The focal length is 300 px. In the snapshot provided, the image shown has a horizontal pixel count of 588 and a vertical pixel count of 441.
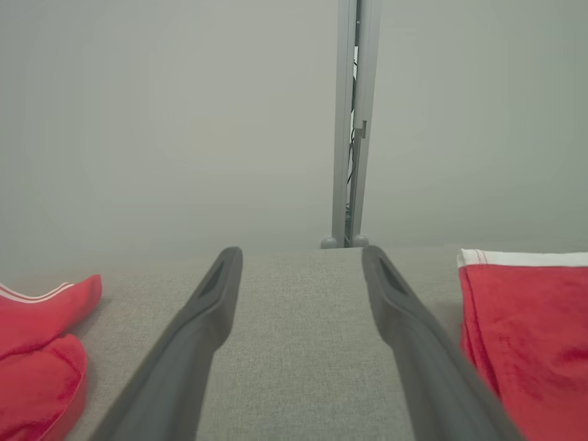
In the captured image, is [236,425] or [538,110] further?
[538,110]

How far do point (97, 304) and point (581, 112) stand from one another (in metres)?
0.907

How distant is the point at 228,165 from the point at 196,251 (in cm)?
22.8

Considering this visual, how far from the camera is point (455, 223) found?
71.0 centimetres

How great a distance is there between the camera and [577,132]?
60.9 cm

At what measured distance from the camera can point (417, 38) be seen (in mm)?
557

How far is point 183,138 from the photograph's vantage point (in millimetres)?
624

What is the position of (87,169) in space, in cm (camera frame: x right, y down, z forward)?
(-43.7, -10.6, 64.7)

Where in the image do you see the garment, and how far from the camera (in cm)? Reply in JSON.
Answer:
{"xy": [558, 330], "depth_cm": 18.9}

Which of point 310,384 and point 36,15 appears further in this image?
point 36,15

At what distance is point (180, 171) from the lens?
2.138 ft

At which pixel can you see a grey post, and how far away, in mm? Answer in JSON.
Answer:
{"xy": [342, 122], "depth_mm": 619}

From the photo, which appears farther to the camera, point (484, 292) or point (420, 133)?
point (420, 133)

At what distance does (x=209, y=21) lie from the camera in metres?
0.541

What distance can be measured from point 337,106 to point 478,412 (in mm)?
613

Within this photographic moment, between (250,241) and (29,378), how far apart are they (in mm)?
534

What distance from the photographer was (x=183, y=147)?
2.070 feet

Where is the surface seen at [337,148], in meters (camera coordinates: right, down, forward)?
(0.092, -0.151, 0.640)

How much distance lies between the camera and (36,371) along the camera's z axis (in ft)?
0.670
